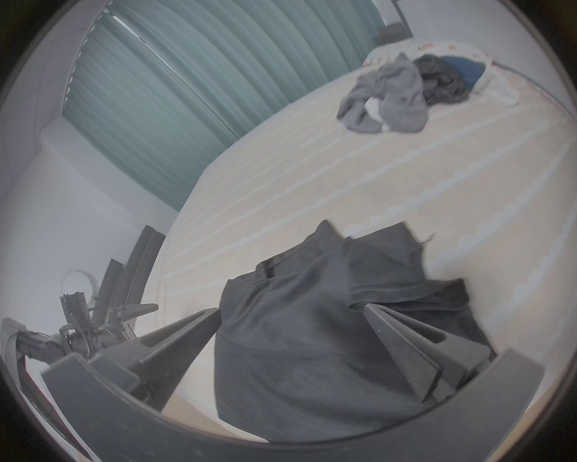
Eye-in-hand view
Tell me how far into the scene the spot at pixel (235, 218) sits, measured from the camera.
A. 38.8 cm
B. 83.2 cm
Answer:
A. 38.8 cm
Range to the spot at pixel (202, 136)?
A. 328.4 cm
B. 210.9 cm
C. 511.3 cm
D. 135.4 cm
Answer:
D. 135.4 cm
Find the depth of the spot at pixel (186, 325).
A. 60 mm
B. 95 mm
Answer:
A. 60 mm
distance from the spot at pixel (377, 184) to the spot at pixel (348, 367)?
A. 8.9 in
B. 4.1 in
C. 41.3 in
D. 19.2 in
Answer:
A. 8.9 in
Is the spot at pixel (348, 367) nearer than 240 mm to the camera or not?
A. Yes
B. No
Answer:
A. Yes
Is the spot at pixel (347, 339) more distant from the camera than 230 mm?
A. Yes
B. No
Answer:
B. No
